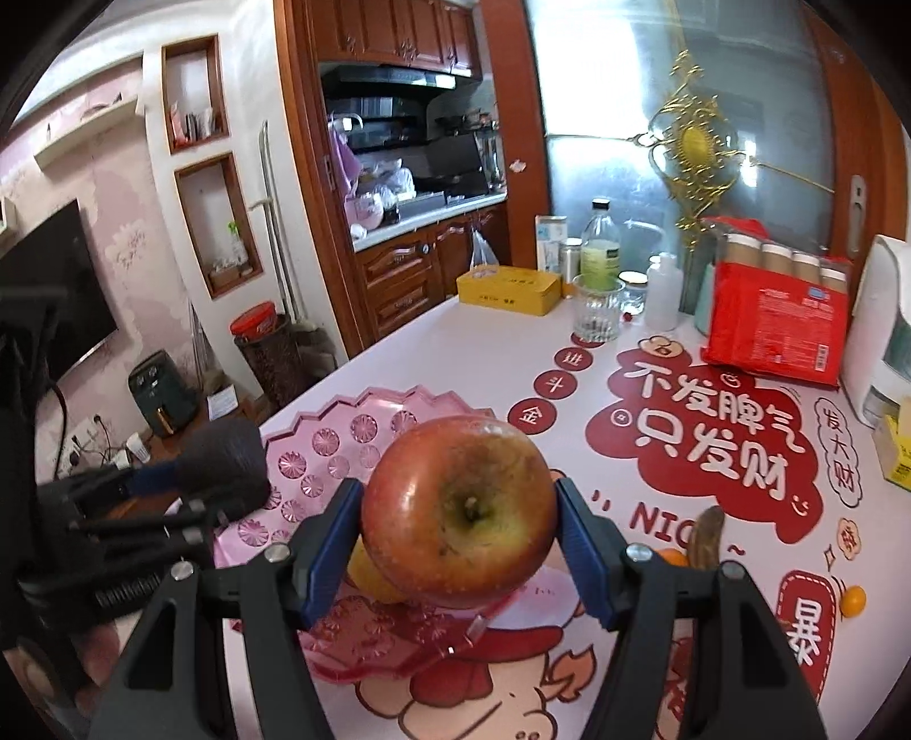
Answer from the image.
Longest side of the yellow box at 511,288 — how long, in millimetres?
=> approx. 199mm
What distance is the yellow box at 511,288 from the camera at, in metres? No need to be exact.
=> approx. 0.60m
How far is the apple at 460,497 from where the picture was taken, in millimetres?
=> approx. 100mm
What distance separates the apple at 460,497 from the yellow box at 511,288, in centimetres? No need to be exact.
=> approx. 55cm
